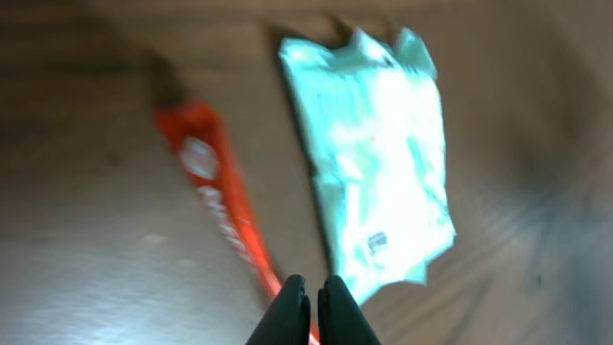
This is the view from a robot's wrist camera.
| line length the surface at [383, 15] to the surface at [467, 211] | 0.14 m. |
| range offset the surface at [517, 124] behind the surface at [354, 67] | 0.11 m. |
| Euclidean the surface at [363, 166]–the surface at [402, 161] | 0.02 m. |
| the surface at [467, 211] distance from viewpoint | 0.26 m. |
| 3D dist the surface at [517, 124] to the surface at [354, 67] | 0.17 m. |
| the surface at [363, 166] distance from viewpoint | 0.18 m. |
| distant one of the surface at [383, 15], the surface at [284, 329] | The surface at [383, 15]. |
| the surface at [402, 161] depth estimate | 0.19 m. |
